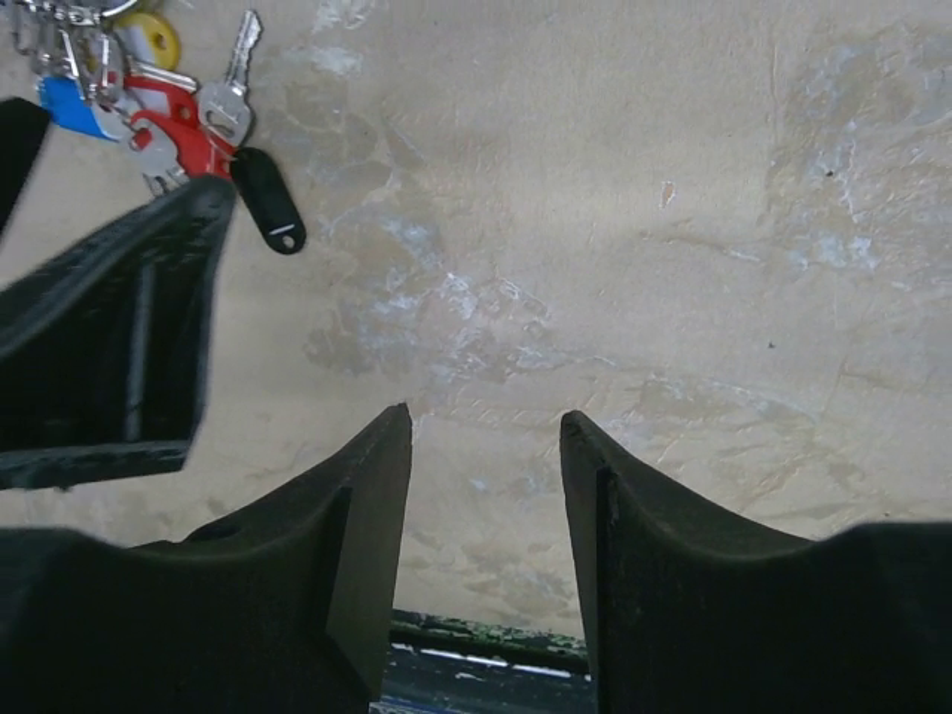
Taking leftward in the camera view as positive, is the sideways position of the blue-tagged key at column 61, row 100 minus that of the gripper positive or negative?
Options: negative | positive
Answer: positive
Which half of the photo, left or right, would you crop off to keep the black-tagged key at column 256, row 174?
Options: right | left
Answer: right
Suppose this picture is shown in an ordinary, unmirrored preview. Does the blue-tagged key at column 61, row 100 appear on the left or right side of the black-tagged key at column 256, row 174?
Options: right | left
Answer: left
